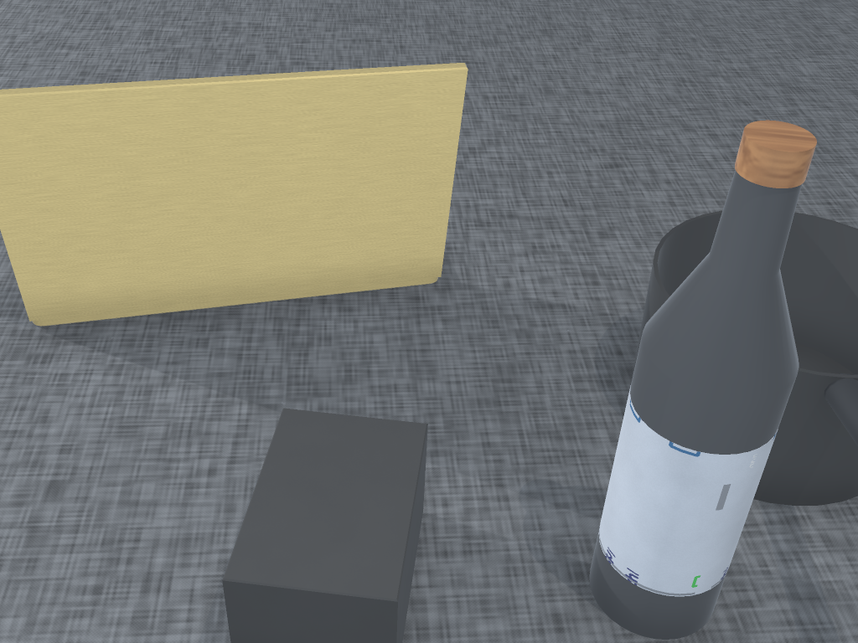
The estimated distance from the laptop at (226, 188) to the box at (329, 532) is 305 mm.
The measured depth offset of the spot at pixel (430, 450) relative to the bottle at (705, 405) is 221 mm.
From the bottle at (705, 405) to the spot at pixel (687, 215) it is 534 mm.
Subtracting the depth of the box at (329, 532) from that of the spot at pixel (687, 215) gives 441 mm.
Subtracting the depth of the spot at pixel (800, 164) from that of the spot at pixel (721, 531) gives 104 mm.
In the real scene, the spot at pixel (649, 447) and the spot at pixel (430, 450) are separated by 219 mm, point to point.
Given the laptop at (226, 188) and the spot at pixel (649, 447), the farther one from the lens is the laptop at (226, 188).
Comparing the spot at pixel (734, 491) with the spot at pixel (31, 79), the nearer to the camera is the spot at pixel (734, 491).
